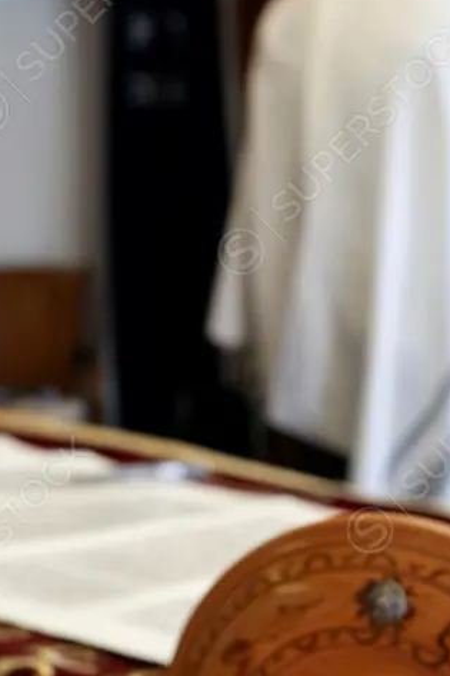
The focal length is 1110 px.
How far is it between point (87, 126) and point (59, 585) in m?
2.30

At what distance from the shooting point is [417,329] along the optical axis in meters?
1.67

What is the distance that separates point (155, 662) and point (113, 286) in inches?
89.8

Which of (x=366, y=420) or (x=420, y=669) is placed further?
(x=366, y=420)

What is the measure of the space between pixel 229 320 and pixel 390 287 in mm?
354

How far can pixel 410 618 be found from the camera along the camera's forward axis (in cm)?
46

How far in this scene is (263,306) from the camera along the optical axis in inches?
73.9

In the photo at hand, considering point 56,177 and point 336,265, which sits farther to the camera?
point 56,177

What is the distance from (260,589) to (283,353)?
1299 mm

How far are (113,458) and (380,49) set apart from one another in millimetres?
809

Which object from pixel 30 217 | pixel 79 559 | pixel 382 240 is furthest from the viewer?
pixel 30 217

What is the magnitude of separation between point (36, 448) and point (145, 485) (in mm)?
184

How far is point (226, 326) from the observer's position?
75.1 inches

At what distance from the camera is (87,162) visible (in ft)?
9.69

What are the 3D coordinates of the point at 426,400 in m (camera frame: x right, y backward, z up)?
(0.30, -1.68, -0.10)

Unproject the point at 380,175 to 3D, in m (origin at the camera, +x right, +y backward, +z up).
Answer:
(0.23, -1.64, 0.24)

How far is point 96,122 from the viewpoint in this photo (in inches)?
116

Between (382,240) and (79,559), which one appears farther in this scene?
(382,240)

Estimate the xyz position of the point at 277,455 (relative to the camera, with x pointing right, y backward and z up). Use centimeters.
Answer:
(9, -196, -21)

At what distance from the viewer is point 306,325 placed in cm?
176

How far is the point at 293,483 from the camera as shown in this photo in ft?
3.38

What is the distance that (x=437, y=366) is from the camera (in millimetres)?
1653

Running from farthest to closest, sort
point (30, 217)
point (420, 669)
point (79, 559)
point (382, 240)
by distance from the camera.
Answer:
point (30, 217)
point (382, 240)
point (79, 559)
point (420, 669)
